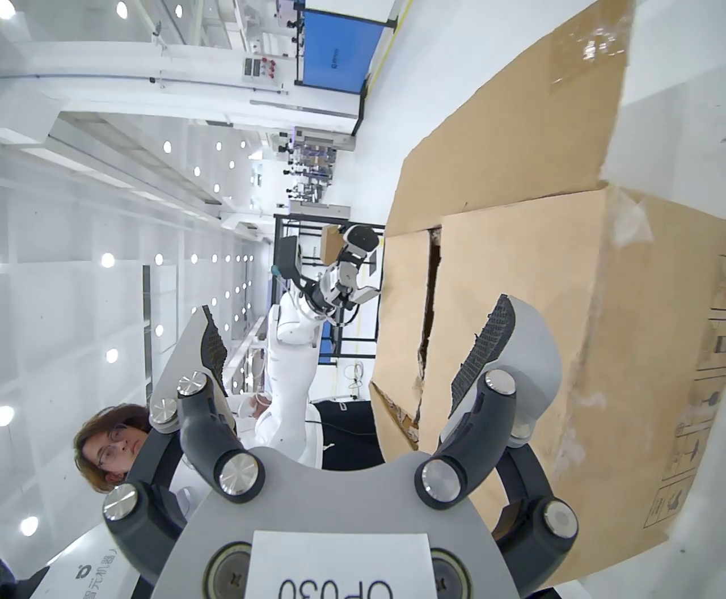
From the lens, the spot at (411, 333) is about 33.3 centimetres away.
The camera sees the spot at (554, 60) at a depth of 14.6 centimetres.
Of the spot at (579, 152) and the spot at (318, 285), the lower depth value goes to the spot at (579, 152).
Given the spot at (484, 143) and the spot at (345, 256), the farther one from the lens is the spot at (345, 256).
